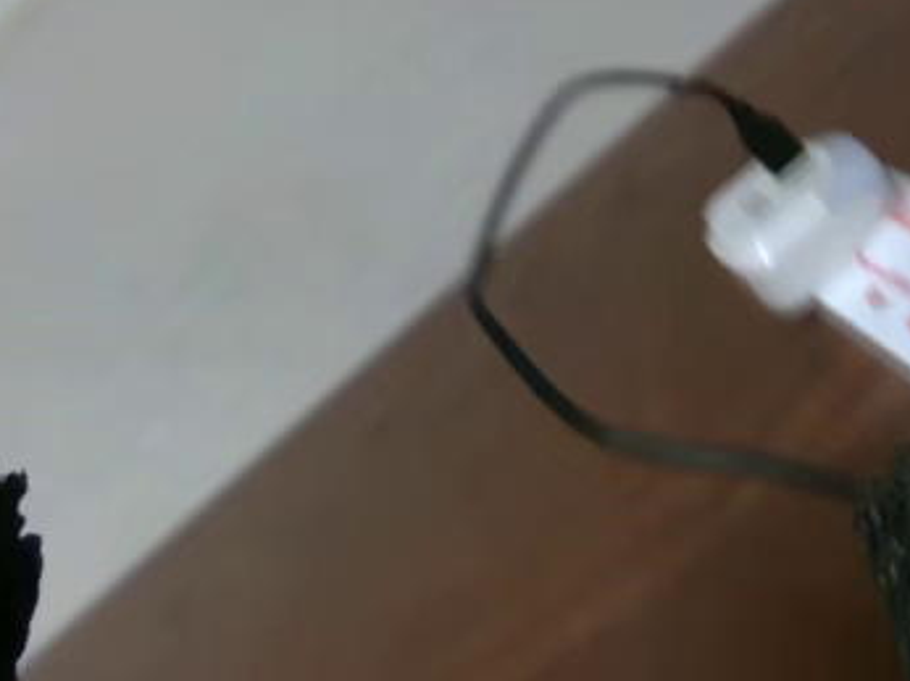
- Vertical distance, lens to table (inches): 9.7
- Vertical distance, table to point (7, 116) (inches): 12.0
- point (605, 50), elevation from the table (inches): 2.1
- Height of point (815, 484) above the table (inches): 0.0
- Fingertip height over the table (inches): 7.6
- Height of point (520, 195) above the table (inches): 0.6
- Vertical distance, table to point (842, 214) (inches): 1.8
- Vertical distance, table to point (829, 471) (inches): 0.0
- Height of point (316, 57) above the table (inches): 7.5
